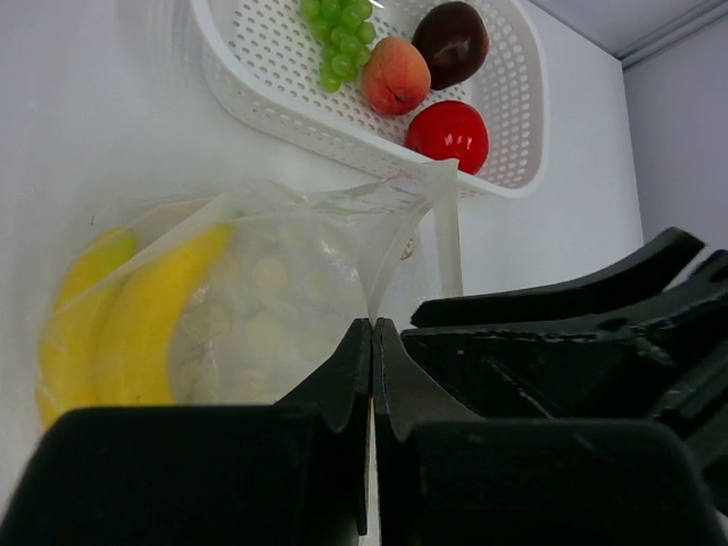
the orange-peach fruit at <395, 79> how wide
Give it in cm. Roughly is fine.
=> Roughly 6 cm
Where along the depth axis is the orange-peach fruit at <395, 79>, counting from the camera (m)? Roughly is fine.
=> Roughly 0.40 m
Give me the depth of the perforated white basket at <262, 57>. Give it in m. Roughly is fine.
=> Roughly 0.39 m
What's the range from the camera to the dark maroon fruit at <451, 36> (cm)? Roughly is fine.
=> Roughly 43 cm
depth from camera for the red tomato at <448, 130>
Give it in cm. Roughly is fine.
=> Roughly 41 cm
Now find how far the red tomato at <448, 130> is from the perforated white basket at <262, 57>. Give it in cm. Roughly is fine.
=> Roughly 18 cm
